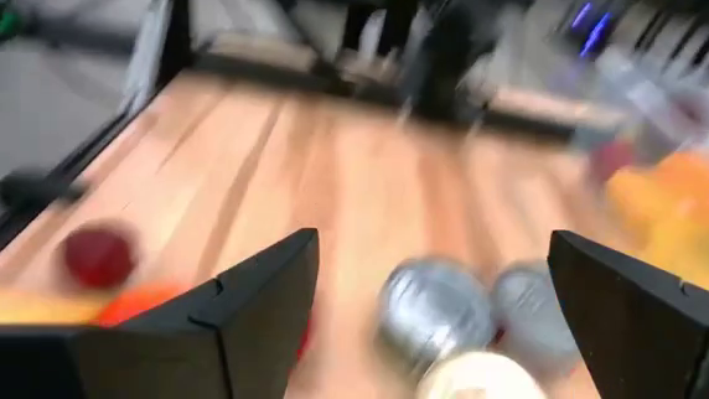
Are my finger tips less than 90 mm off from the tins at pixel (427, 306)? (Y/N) N
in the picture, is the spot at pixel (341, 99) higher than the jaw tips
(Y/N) Y.
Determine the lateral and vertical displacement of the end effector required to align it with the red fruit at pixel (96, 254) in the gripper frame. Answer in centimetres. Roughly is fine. You'd move 20 cm to the left and 8 cm down.
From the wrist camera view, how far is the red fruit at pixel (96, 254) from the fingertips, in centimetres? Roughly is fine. That's about 25 cm.
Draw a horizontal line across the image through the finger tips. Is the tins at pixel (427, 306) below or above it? In the image, the tins at pixel (427, 306) is below the finger tips.
